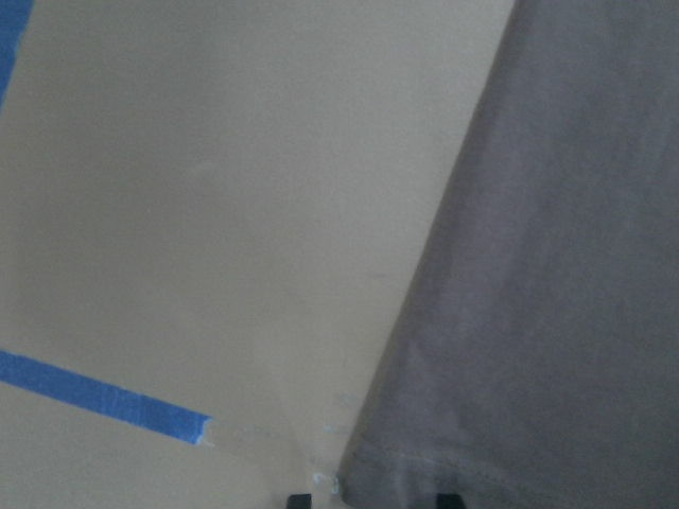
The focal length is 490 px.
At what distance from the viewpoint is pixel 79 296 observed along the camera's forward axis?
15.2 centimetres

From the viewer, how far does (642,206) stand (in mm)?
151

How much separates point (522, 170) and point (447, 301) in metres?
0.05

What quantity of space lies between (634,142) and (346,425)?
12.4cm

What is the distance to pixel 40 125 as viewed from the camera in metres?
0.15

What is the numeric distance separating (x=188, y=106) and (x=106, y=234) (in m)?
0.05

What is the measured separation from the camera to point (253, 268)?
15.1cm

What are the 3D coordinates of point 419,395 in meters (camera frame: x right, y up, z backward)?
(0.025, -0.043, -0.154)

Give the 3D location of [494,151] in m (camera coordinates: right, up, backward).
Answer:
(0.047, 0.032, -0.150)

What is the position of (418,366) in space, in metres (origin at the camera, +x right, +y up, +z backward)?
(0.024, -0.034, -0.153)

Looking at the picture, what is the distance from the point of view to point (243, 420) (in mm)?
155

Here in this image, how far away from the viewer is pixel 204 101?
14.8 centimetres

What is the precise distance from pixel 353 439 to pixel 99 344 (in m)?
0.09

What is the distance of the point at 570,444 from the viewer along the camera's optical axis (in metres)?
0.16

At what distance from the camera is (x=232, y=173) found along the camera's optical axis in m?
0.15

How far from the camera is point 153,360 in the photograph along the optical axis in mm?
153

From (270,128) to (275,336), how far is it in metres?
0.06

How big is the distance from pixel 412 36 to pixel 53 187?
0.385 ft
